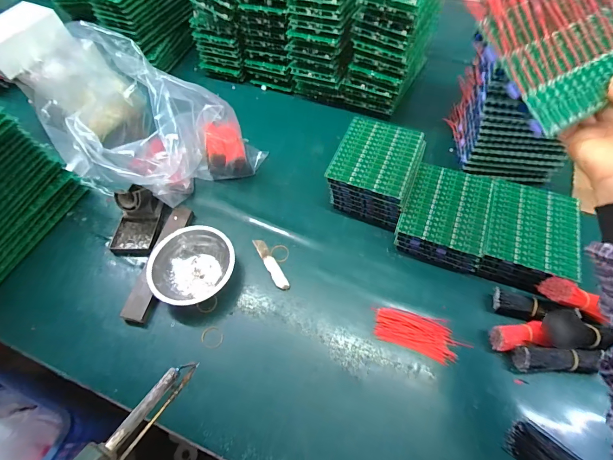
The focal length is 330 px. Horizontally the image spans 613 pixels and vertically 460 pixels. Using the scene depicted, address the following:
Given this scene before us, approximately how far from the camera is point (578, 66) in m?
0.307

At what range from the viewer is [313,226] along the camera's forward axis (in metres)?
0.565

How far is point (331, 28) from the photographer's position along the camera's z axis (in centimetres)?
58.5

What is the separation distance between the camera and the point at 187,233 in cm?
52.0

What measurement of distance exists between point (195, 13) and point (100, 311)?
62.6 cm

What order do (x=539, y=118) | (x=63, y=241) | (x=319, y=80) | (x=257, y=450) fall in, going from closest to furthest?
(x=539, y=118), (x=257, y=450), (x=63, y=241), (x=319, y=80)

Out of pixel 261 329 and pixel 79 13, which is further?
pixel 79 13

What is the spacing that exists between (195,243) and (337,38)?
44.2cm

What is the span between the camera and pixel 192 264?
52.8 centimetres

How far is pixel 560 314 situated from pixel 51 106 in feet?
2.542

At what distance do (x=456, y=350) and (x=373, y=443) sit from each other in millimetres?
162

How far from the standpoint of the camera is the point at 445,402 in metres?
0.414

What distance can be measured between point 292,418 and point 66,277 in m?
0.420

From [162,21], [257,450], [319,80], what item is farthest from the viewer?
[162,21]

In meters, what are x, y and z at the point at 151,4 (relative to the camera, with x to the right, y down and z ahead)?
(-0.340, -0.495, 0.722)

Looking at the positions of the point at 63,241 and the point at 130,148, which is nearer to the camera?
the point at 130,148

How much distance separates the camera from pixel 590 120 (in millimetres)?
331

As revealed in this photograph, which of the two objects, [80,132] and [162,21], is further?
[162,21]

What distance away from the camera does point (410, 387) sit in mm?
428

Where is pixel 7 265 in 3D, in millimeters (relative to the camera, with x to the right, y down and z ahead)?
(-474, 57, 520)

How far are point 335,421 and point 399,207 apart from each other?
1.022 feet

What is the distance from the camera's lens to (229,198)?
0.607 meters

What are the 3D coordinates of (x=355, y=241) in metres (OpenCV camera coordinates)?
(0.081, 0.019, 0.541)
